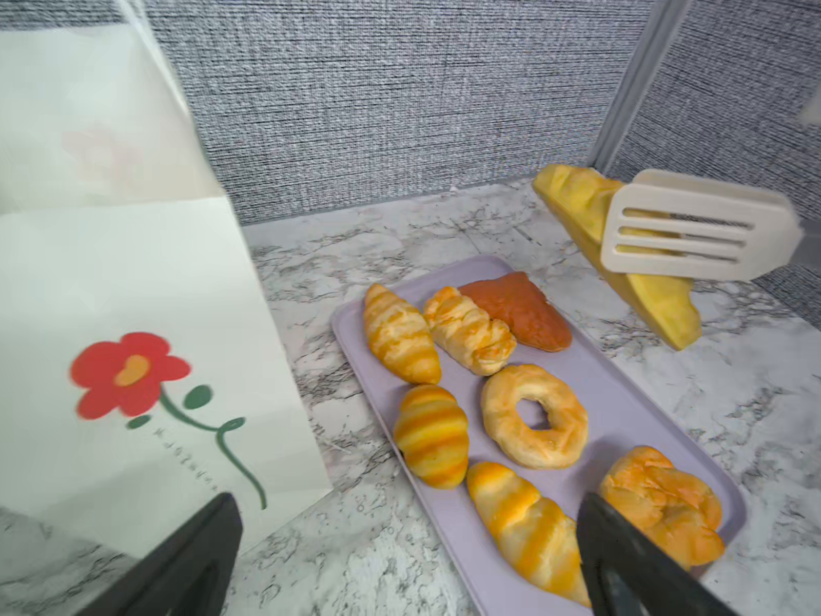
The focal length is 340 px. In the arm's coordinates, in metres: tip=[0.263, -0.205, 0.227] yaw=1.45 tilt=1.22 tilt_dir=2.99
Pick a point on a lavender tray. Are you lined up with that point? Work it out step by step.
Lavender tray: at (351, 330)
Going straight down, the gripper lands at: (376, 606)
Offset right in the picture: about -0.041 m
Offset up in the picture: about 0.243 m
Picture right, in the arm's axes = (cos(yaw), sin(yaw)) = (cos(1.45), sin(1.45)) = (0.121, 0.993)
Picture up, in the arm's axes = (-sin(yaw), cos(yaw)) = (-0.993, 0.121)
Move = offset right * picture right + offset up * picture up = -0.041 * (0.121, 0.993) + 0.243 * (-0.993, 0.121) = (-0.246, -0.011) m
Goal = tip + move = (0.263, -0.205) + (-0.246, -0.011) = (0.017, -0.216) m
Distance to move = sqrt((-0.246)^2 + (-0.011)^2) = 0.246 m
Lined up (within 0.02 m)? 0.246 >= 0.02, so no
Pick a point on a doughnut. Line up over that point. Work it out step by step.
Doughnut: at (534, 416)
Going straight down, the gripper lands at: (376, 606)
Offset right in the picture: about 0.159 m
Offset up in the picture: about 0.146 m
Picture right, in the arm's axes = (cos(yaw), sin(yaw)) = (cos(1.45), sin(1.45)) = (0.121, 0.993)
Picture up, in the arm's axes = (-sin(yaw), cos(yaw)) = (-0.993, 0.121)
Move = offset right * picture right + offset up * picture up = 0.159 * (0.121, 0.993) + 0.146 * (-0.993, 0.121) = (-0.126, 0.176) m
Goal = tip + move = (0.263, -0.205) + (-0.126, 0.176) = (0.137, -0.029) m
Distance to move = sqrt((-0.126)^2 + 0.176^2) = 0.216 m
Lined up before moving (within 0.02 m)? 0.216 >= 0.02, so no
